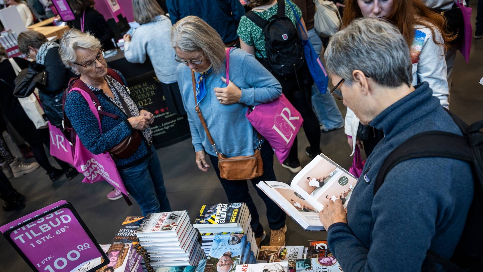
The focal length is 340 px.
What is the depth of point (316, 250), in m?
1.870
